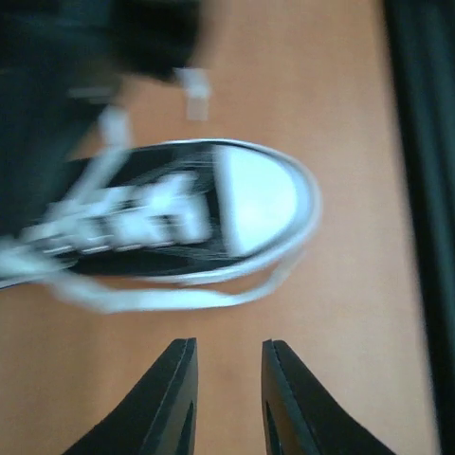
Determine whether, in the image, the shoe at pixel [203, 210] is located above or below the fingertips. The shoe at pixel [203, 210] appears above the fingertips in the image.
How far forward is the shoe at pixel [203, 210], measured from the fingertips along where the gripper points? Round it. That'd be 0.12m.
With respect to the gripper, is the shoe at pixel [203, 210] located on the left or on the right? Easy: left.
